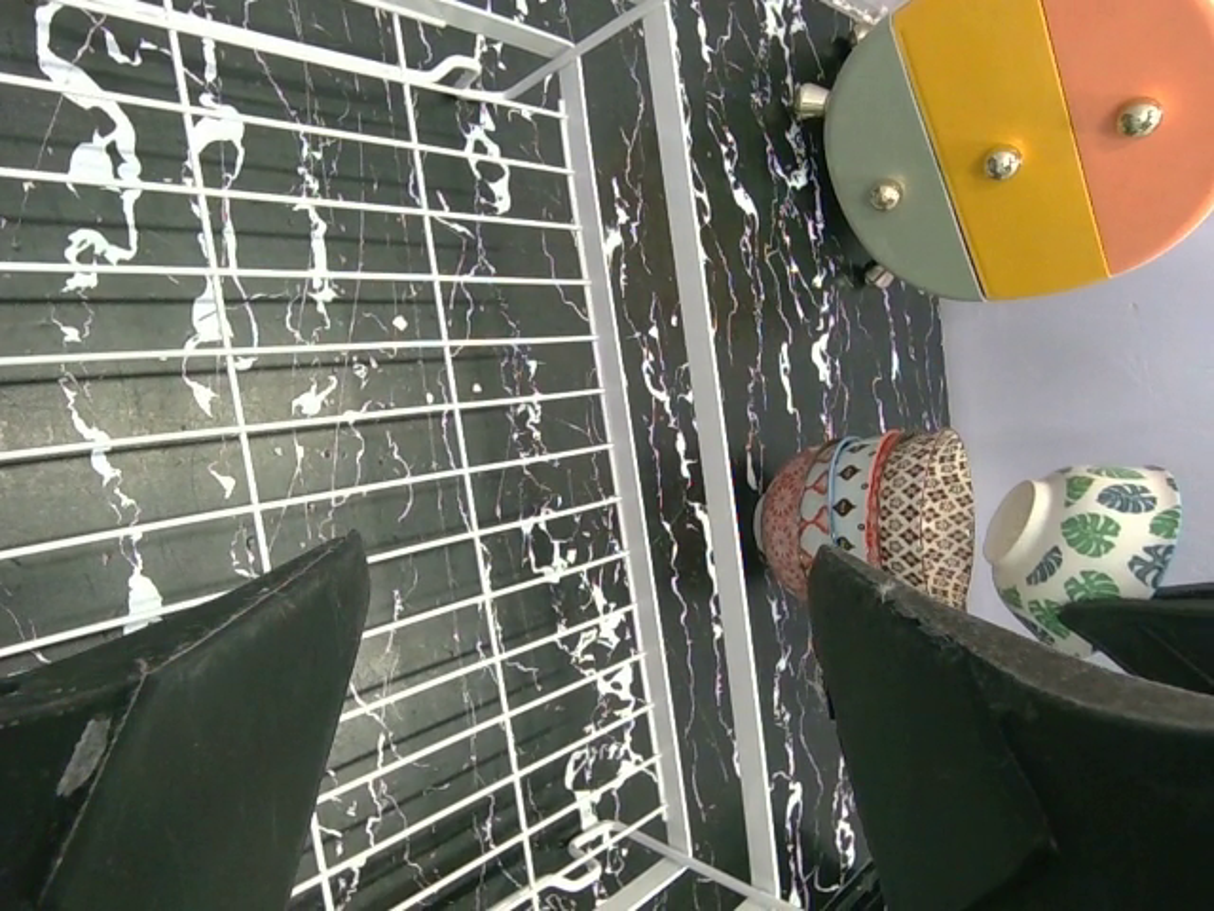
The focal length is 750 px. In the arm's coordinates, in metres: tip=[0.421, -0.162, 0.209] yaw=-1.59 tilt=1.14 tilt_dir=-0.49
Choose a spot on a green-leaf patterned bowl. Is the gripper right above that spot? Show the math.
Green-leaf patterned bowl: at (1089, 532)
Spot straight below the gripper: (245, 535)
Gap right in the picture ~ 0.348 m
Gap up in the picture ~ 0.001 m
Picture right, in the arm's axes = (cos(yaw), sin(yaw)) = (cos(-1.59), sin(-1.59)) = (-0.019, -1.000)
Picture up, in the arm's axes = (-sin(yaw), cos(yaw)) = (1.000, -0.019)
Move = gap right * picture right + gap up * picture up = 0.348 * (-0.019, -1.000) + 0.001 * (1.000, -0.019) = (-0.006, -0.348) m
Goal = tip + move = (0.421, -0.162) + (-0.006, -0.348) = (0.415, -0.510) m
Distance to move = sqrt((-0.006)**2 + (-0.348)**2) = 0.348 m
Lined up (within 0.02 m)? 0.348 >= 0.02, so no
